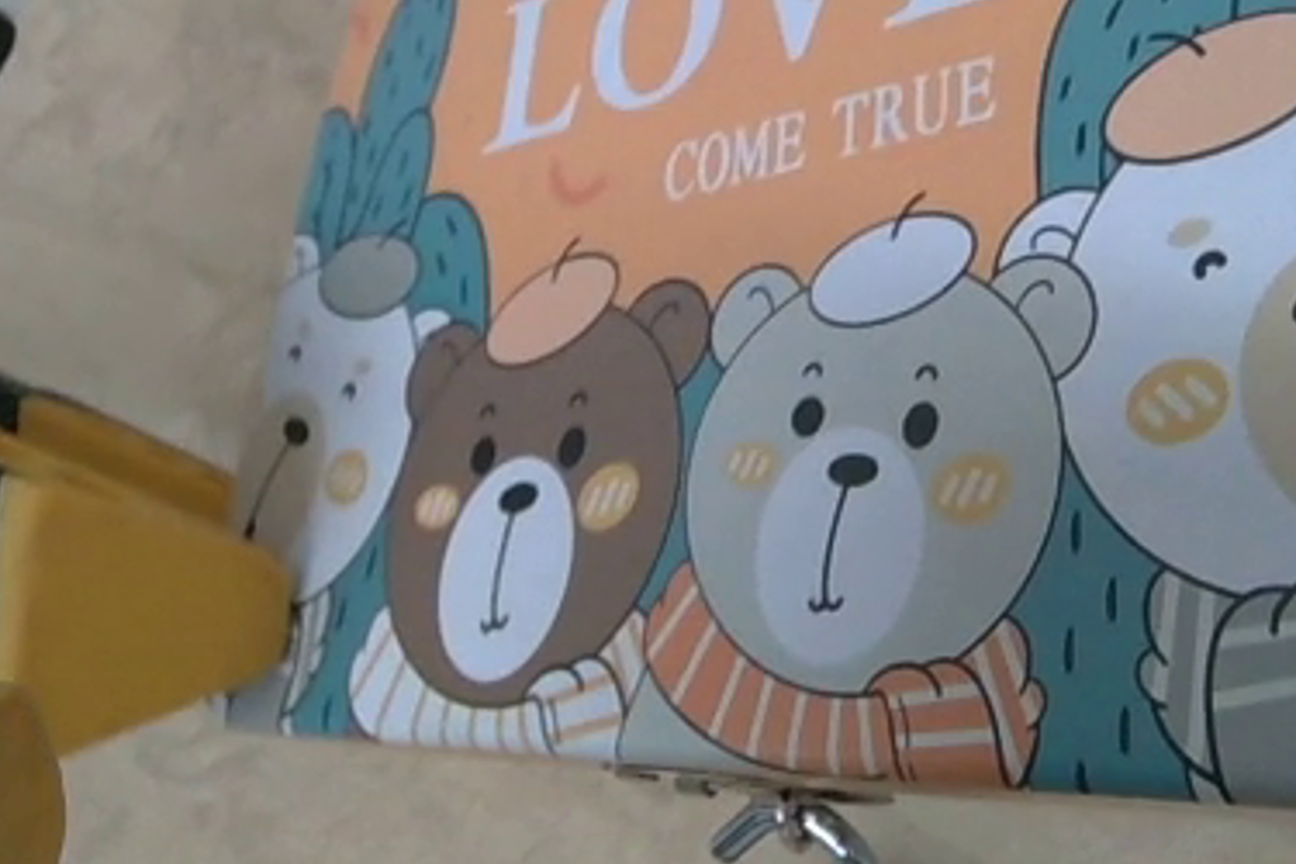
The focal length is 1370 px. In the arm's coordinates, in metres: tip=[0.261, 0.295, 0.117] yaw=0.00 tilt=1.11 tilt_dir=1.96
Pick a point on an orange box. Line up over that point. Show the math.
Orange box: pixel (948, 288)
Going straight down, the gripper lands at: (960, 801)
Offset right in the picture ≈ 0.003 m
Offset up in the picture ≈ 0.048 m
Picture right, in the arm's axes = (cos(yaw), sin(yaw)) = (cos(0.00), sin(0.00)) = (1.000, 0.000)
Picture up, in the arm's axes = (-sin(yaw), cos(yaw)) = (0.000, 1.000)
Move = offset right * picture right + offset up * picture up = 0.003 * (1.000, 0.000) + 0.048 * (0.000, 1.000) = (0.003, 0.048) m
New position = tip + move = (0.261, 0.295) + (0.003, 0.048) = (0.264, 0.343) m
Distance to move = sqrt(0.003^2 + 0.048^2) = 0.048 m
Lined up already (within 0.02 m)? 0.048 >= 0.02, so no
